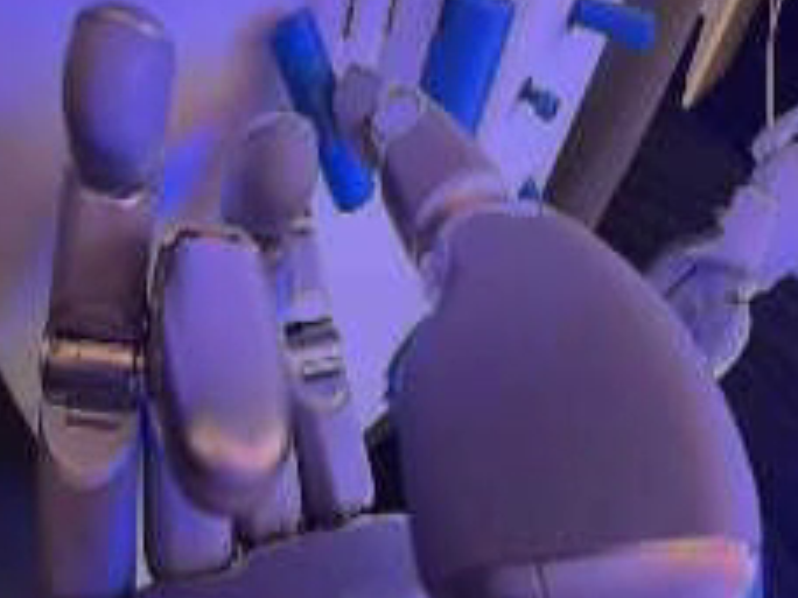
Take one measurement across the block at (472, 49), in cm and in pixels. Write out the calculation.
Actual span ~ 2.4 cm
Endpoints: (434, 39), (502, 58)
Apparent span = sqrt((502 - 434)**2 + (58 - 39)**2) = 71 px
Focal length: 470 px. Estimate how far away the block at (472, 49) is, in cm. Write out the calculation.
Depth = focal length * actual span / apparent span = 470 * 2.4 / 71 = 15.9 cm
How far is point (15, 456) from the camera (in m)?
0.13
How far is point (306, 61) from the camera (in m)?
0.12
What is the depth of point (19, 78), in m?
0.08
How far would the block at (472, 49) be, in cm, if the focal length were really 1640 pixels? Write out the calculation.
Depth = focal length * actual span / apparent span = 1640 * 2.4 / 71 = 55.4 cm
